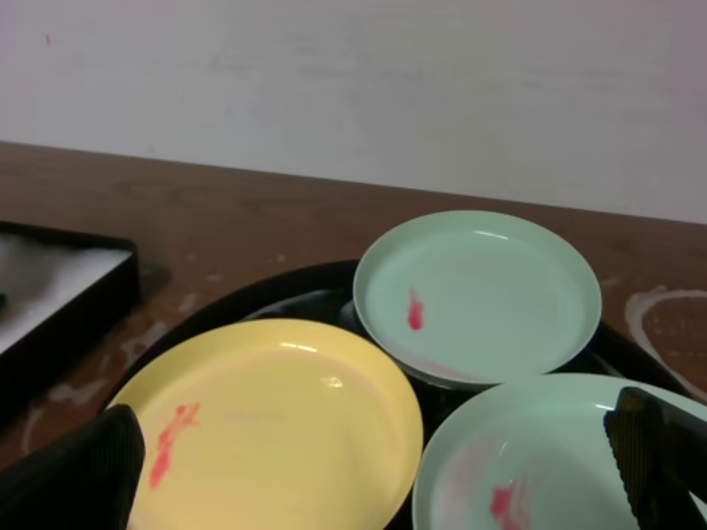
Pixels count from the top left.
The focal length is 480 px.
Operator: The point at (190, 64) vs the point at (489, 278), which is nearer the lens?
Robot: It looks like the point at (489, 278) is nearer.
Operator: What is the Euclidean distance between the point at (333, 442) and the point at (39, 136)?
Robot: It's about 0.762 metres.
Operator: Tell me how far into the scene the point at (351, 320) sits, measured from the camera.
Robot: Estimated at 0.378 metres.
